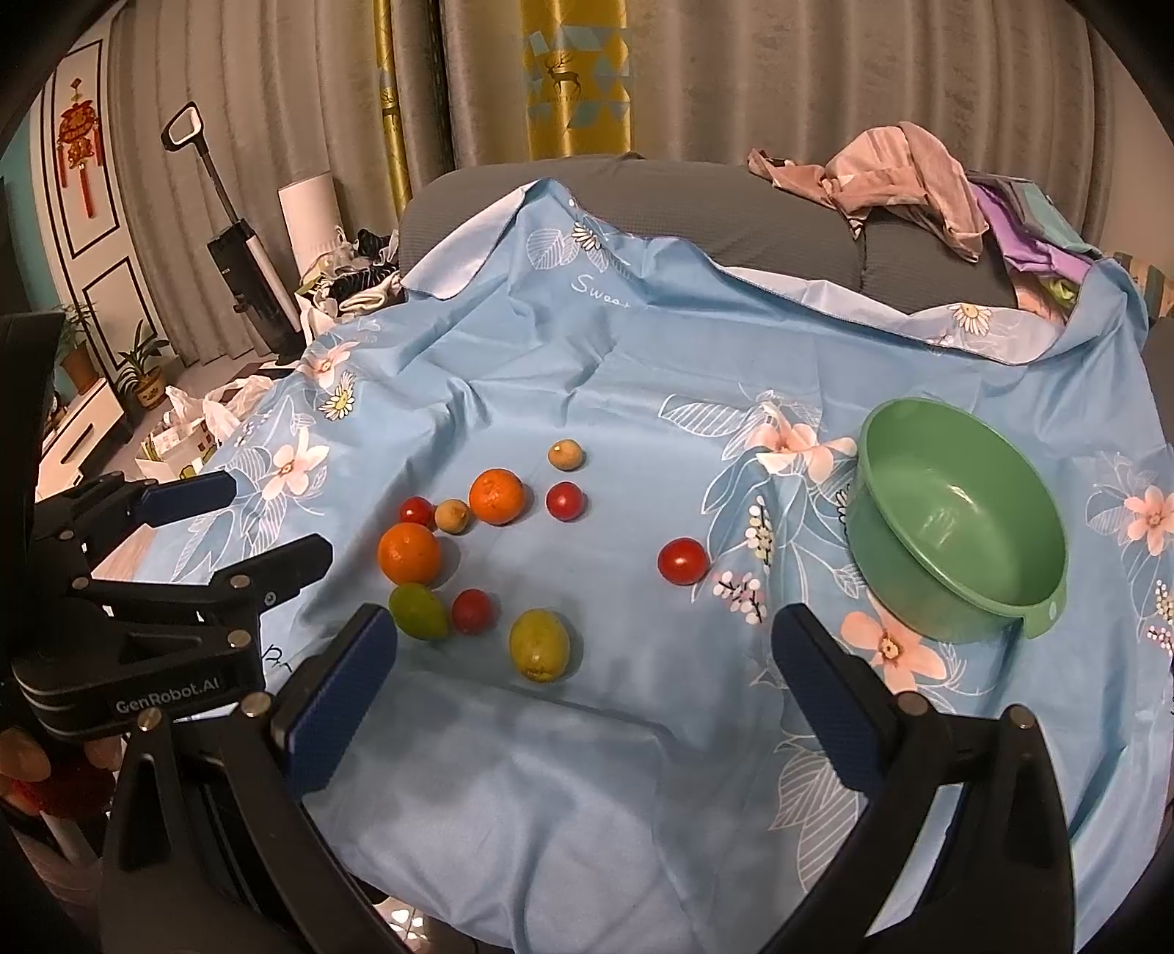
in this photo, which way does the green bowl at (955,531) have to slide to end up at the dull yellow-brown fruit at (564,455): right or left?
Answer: left
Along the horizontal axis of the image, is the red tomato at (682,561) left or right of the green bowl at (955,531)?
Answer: left
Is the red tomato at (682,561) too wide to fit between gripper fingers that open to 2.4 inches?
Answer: No.
